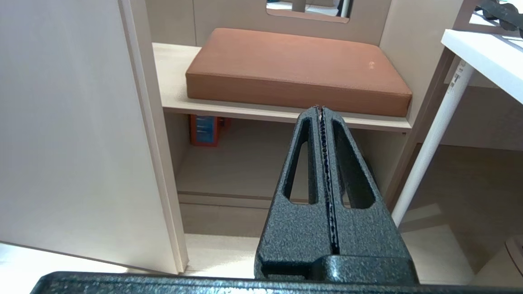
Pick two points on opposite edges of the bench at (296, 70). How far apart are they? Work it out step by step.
Real span ≈ 67.1 cm
Endpoints: (192, 61), (403, 80)
Span in the image = √((403 - 192)² + (80 - 61)²) = 212 px
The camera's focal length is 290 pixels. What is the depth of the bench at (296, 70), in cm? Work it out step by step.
Distance = focal length · real span / span in the image = 290 · 67.1 / 212 = 91.8 cm
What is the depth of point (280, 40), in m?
1.103
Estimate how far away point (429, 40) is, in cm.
81.1
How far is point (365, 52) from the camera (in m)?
1.111
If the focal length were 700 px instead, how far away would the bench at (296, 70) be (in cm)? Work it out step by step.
Distance = focal length · real span / span in the image = 700 · 67.1 / 212 = 221.6 cm
